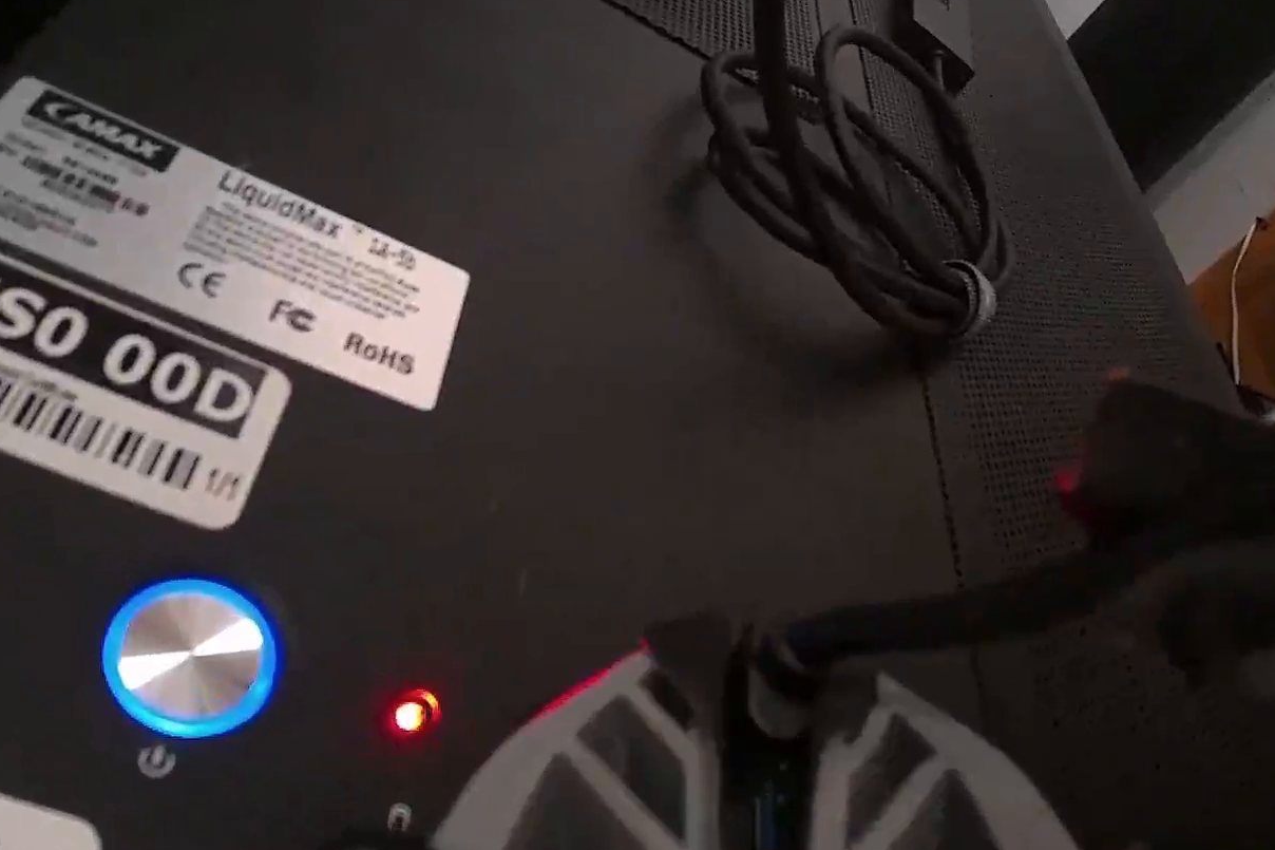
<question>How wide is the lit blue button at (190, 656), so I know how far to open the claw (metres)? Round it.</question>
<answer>0.02 metres</answer>
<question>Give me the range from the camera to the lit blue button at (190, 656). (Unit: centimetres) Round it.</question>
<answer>10 centimetres</answer>
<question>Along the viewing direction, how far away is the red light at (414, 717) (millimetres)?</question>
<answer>113 millimetres</answer>
